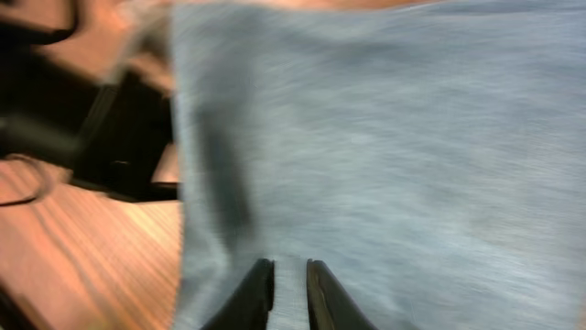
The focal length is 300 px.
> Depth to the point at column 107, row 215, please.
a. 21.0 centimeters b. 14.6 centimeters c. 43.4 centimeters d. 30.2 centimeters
d
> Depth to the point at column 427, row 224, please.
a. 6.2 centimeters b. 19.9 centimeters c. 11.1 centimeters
b
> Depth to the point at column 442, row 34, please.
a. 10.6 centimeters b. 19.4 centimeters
b
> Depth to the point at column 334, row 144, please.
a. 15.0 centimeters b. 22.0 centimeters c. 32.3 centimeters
b
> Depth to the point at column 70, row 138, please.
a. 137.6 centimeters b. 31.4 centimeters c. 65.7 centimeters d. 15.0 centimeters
d
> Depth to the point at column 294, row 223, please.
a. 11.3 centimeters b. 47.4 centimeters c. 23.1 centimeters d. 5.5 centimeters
c
